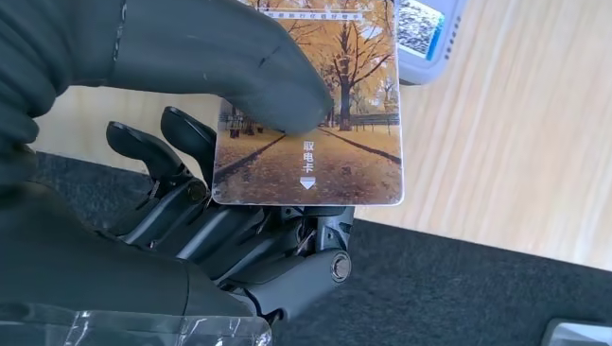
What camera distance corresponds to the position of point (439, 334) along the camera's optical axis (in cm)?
100.0

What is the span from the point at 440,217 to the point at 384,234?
715mm

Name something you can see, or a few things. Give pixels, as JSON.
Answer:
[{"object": "card", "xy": [348, 148]}]

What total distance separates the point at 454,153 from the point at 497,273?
900 mm

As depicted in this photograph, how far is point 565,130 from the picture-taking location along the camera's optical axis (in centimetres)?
23.3

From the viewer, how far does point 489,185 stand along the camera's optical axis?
22.9 cm

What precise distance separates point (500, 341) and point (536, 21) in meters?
1.038

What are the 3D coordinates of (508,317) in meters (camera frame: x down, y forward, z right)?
(0.369, 1.021, 0.517)

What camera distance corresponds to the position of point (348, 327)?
95.9 centimetres

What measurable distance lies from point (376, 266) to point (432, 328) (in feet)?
0.763

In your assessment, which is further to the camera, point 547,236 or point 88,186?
point 88,186

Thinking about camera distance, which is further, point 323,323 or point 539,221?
point 323,323

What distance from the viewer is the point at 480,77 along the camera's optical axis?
0.719 ft

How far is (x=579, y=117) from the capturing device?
0.234 m

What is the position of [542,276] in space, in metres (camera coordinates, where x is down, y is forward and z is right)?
(0.263, 1.014, 0.602)

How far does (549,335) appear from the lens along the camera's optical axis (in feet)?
3.386

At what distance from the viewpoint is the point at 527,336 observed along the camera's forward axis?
1.043 m
